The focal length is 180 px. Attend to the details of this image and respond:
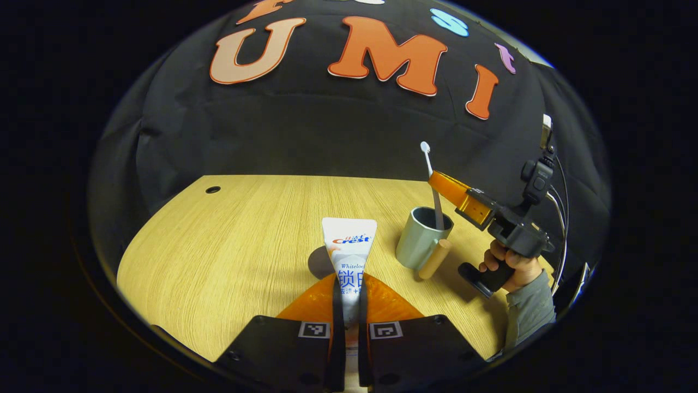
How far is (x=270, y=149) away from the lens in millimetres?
585

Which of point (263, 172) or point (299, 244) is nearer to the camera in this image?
point (299, 244)

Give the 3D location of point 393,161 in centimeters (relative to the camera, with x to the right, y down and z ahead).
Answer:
(18.8, -19.1, 71.2)

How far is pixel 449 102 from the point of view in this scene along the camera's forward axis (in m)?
0.54

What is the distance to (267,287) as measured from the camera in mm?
250

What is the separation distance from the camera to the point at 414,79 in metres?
0.47

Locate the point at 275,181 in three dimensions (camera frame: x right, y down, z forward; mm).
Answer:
(-280, -83, 616)

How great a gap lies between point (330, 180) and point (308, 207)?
0.716ft

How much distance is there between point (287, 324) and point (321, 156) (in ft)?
2.14

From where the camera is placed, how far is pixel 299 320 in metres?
0.07

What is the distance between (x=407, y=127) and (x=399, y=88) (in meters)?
0.19

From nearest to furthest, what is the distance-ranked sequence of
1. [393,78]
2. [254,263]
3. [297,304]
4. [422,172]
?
1. [297,304]
2. [254,263]
3. [393,78]
4. [422,172]

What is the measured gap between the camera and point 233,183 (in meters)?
0.56

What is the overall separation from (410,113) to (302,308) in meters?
0.73

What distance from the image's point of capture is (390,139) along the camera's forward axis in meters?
0.65

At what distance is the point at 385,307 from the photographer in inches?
3.35

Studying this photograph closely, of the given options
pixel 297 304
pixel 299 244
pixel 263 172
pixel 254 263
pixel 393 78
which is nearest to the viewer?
pixel 297 304

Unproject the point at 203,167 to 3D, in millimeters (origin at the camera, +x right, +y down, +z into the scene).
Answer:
(-627, -160, 539)

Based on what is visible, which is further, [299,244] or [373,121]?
[373,121]

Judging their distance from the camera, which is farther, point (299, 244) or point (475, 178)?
point (475, 178)

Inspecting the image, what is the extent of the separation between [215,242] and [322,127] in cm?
53.2

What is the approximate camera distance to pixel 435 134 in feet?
2.09

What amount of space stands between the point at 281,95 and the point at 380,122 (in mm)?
380
